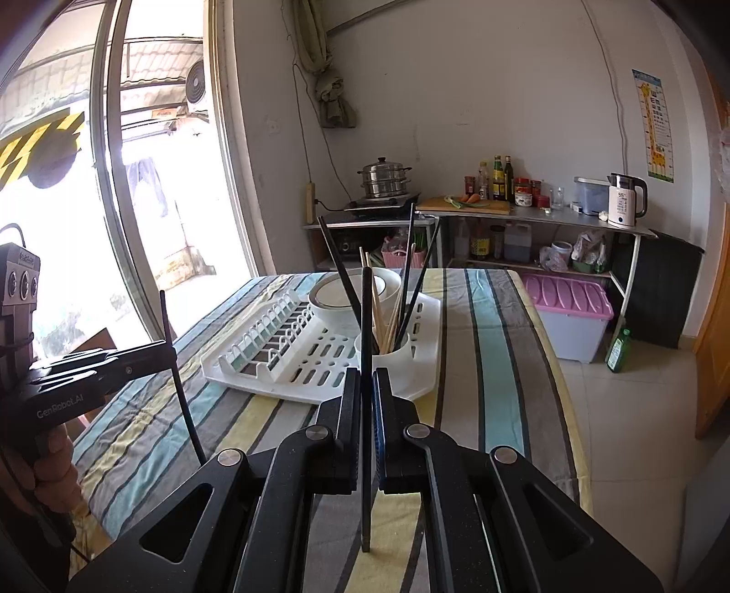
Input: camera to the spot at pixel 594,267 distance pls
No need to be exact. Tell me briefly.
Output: Its depth is about 1137 millimetres.
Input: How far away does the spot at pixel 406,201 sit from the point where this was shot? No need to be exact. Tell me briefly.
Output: 1310 millimetres.
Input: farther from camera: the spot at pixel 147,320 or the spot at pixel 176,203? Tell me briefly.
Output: That would be the spot at pixel 176,203.
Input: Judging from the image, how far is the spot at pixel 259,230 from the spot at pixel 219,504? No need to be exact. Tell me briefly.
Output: Somewhere around 1429 millimetres.
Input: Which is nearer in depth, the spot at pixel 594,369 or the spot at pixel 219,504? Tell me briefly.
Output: It looks like the spot at pixel 219,504 is nearer.
